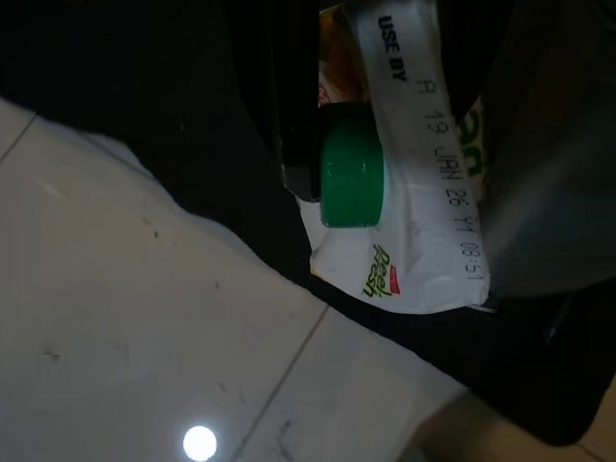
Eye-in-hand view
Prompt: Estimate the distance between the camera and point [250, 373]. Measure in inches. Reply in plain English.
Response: The scene depth at point [250, 373] is 21.4 inches.

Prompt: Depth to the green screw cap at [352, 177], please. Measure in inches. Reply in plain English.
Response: Seen from the camera, the green screw cap at [352, 177] lies at a depth of 3.3 inches.

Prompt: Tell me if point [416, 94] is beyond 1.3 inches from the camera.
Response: Yep.

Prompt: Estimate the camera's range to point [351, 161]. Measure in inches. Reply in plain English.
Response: In camera coordinates, point [351, 161] has a depth of 3.2 inches.

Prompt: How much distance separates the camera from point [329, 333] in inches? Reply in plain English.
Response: From the lens, point [329, 333] is about 21.6 inches away.

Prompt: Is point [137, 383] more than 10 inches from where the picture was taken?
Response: Yep.

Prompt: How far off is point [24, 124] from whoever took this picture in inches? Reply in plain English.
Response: Looking through the camera, point [24, 124] is about 20.5 inches away.

